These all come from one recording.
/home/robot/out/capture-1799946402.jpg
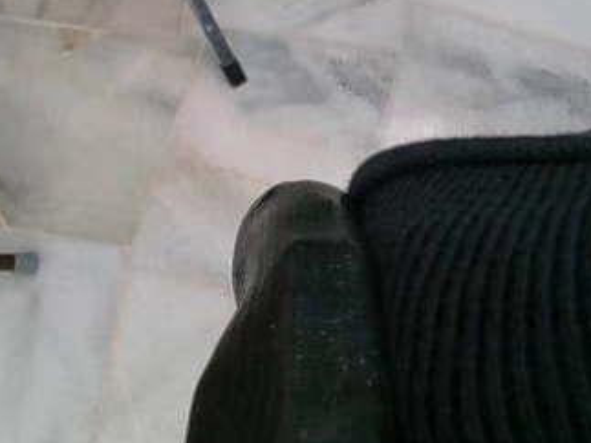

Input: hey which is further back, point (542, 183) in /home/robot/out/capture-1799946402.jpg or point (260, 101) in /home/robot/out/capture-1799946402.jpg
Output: point (260, 101) in /home/robot/out/capture-1799946402.jpg
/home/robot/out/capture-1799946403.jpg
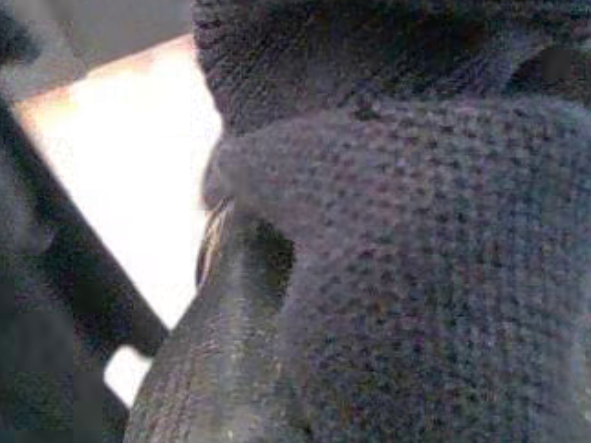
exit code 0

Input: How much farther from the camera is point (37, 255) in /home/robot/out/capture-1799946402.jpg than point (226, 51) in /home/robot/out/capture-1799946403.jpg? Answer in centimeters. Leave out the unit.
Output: 83.2
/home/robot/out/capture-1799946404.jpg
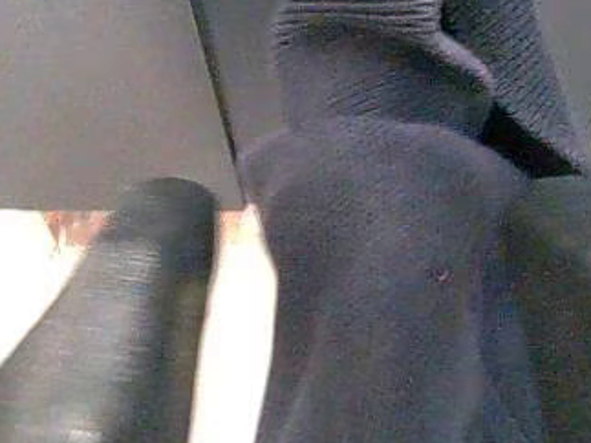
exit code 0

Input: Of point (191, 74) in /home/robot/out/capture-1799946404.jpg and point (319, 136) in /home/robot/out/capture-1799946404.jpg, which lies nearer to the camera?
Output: point (319, 136) in /home/robot/out/capture-1799946404.jpg
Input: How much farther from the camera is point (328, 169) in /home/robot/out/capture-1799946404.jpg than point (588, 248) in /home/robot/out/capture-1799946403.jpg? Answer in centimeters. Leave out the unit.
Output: 4.1
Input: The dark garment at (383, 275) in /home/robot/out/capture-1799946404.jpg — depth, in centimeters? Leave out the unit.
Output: 9.7
